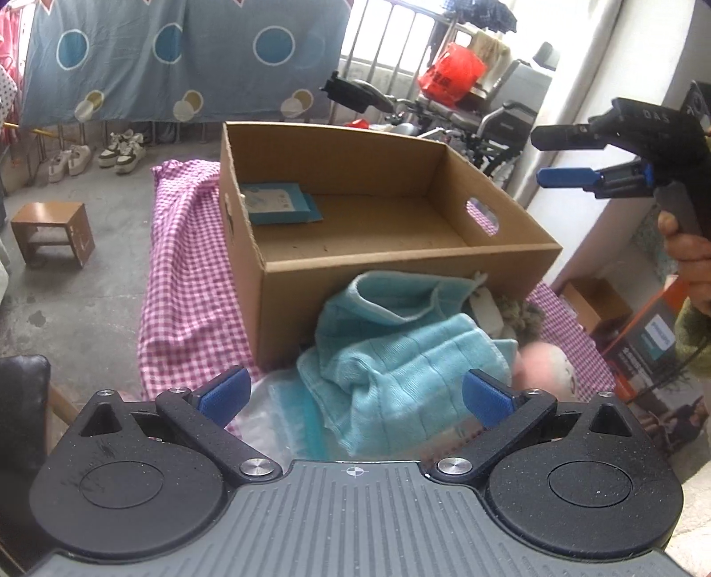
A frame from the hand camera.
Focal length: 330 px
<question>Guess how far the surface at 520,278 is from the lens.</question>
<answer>Estimated at 368mm.</answer>
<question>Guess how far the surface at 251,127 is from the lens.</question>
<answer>Estimated at 373mm.</answer>
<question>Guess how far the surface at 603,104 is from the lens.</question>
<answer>Estimated at 746mm.</answer>
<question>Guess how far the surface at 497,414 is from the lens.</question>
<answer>Estimated at 106mm.</answer>
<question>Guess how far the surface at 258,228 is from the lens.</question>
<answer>Estimated at 401mm.</answer>
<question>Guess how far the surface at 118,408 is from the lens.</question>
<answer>Estimated at 71mm.</answer>
